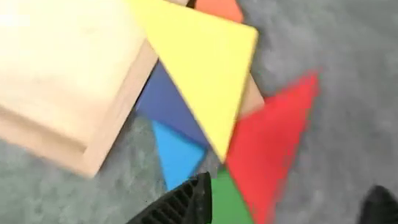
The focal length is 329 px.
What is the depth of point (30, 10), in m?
0.160
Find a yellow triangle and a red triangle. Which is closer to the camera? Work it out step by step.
Yellow triangle: at (199, 51), depth ~ 16.5 cm
Red triangle: at (269, 145), depth ~ 19.0 cm
Depths: 16.5 < 19.0
Answer: yellow triangle
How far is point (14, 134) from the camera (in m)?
0.166
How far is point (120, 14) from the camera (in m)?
0.171
